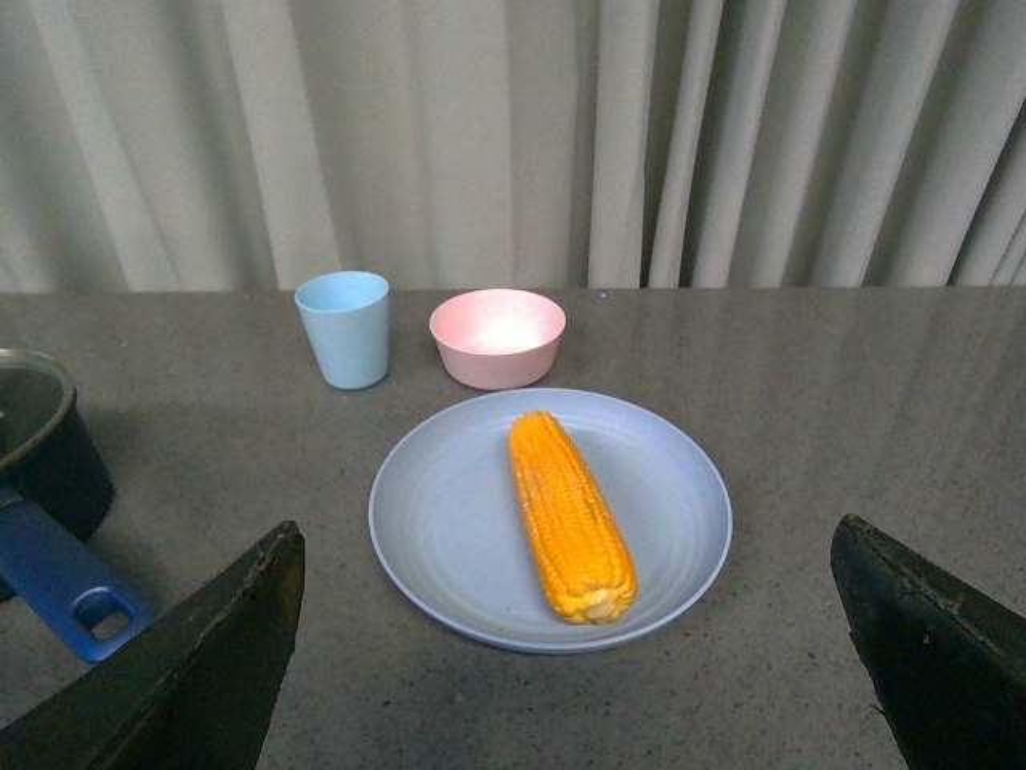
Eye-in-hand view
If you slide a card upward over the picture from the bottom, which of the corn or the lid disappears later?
The lid.
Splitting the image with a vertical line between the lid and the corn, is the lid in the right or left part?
Left.
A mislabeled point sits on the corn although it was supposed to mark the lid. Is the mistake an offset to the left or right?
Right.
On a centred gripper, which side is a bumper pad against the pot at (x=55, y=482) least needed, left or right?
Right.
